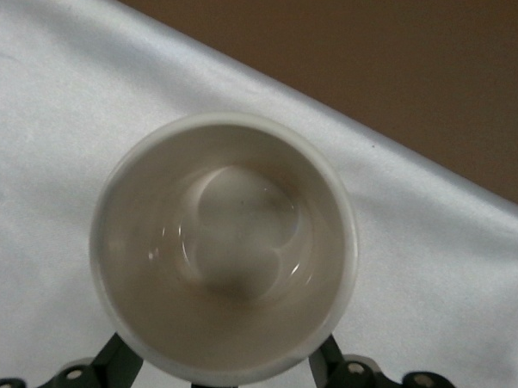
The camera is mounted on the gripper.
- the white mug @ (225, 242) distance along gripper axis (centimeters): 3.5
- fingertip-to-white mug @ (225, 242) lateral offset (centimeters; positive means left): 0.2
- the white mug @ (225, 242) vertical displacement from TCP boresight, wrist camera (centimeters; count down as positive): -3.5
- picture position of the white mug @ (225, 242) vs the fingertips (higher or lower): higher
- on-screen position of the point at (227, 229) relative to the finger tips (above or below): above
